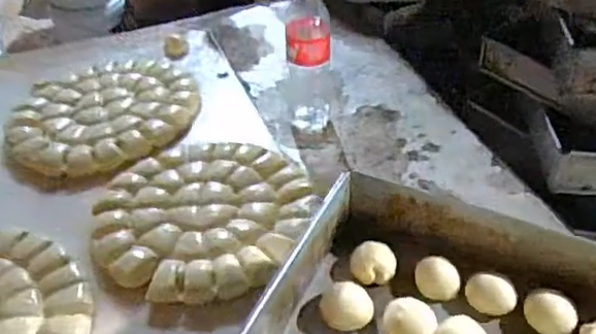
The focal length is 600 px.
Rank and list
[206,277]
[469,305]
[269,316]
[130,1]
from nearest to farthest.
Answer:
[269,316] → [469,305] → [206,277] → [130,1]

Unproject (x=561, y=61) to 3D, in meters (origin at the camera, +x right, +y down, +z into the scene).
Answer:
(0.332, -0.133, 0.750)

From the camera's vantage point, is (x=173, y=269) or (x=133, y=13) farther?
(x=133, y=13)

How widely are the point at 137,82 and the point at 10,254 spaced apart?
0.377m

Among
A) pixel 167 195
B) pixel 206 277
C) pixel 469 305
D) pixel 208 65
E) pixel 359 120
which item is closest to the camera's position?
pixel 469 305

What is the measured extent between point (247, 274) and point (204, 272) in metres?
0.049

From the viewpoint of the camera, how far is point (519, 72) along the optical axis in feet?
2.808

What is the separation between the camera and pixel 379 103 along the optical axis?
0.978 metres

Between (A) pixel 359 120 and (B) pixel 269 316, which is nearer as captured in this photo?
(B) pixel 269 316

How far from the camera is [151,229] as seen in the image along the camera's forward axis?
0.749 metres

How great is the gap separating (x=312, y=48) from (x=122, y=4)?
1899mm

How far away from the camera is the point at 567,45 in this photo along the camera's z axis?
738 mm

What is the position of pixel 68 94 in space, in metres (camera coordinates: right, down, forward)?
(-0.363, -0.115, 0.967)

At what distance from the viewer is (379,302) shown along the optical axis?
0.604m

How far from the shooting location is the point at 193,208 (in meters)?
0.774

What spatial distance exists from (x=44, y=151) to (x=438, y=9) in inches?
48.41

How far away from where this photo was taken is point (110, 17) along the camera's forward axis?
8.302 ft

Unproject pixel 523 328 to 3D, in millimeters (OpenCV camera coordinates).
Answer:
(214, 154, 572)

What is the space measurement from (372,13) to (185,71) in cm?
86.0

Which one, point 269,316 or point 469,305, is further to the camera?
point 469,305

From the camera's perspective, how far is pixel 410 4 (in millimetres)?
1721

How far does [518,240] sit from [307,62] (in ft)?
1.305

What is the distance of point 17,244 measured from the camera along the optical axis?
0.715m
